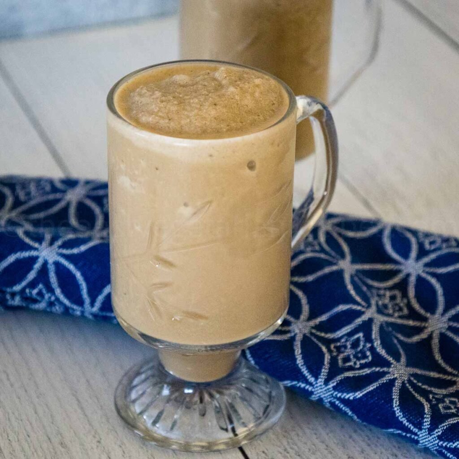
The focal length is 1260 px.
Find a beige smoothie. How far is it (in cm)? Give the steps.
Location: (199, 205)
Opposite edges: (197, 379), (202, 64)
Size in the image = √((202 - 197)² + (379 - 64)²) = 315 px
Actual size ≈ 12.1 cm
Depth = focal length × actual size / size in the image = 1260 × 12.1 / 315 = 48.4 cm
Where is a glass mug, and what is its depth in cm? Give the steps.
Location: (206, 267)
Opposite edges: (184, 448), (231, 63)
Size in the image = √((231 - 184)² + (448 - 63)²) = 388 px
Actual size ≈ 15.3 cm
Depth = focal length × actual size / size in the image = 1260 × 15.3 / 388 = 49.7 cm
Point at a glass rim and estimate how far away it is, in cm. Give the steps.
Location: (179, 62)
Opposite edges: (106, 97), (295, 99)
Size in the image = √((295 - 106)² + (99 - 97)²) = 189 px
Actual size ≈ 7.4 cm
Depth = focal length × actual size / size in the image = 1260 × 7.4 / 189 = 49.3 cm
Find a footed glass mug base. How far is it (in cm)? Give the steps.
Location: (198, 406)
Opposite edges: (114, 404), (283, 408)
Size in the image = √((283 - 114)² + (408 - 404)²) = 169 px
Actual size ≈ 7.4 cm
Depth = focal length × actual size / size in the image = 1260 × 7.4 / 169 = 55.2 cm
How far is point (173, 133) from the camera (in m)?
0.464
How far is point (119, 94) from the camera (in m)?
0.491
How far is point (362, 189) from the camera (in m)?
0.741
